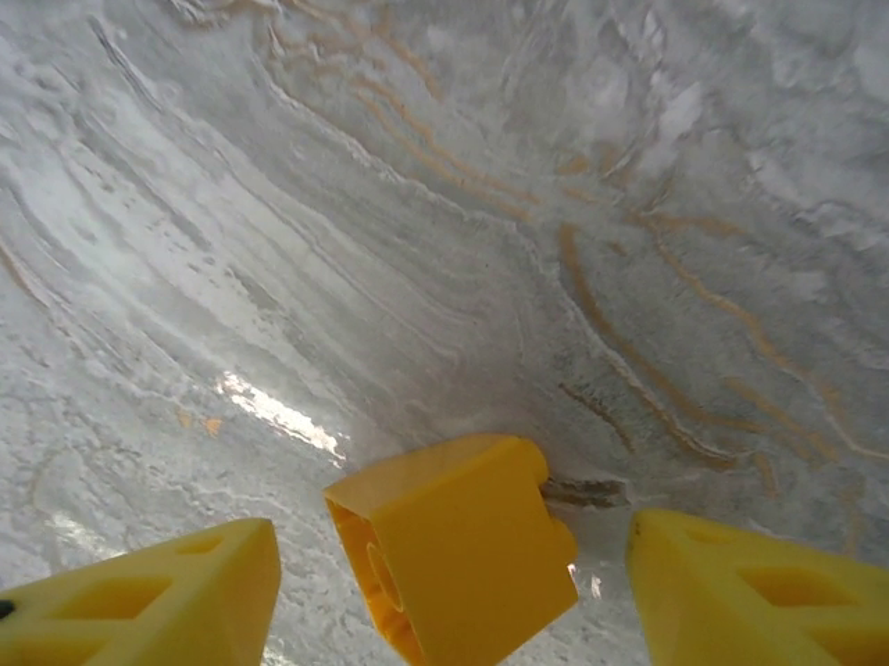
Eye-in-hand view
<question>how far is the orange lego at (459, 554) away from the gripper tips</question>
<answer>0.8 centimetres</answer>
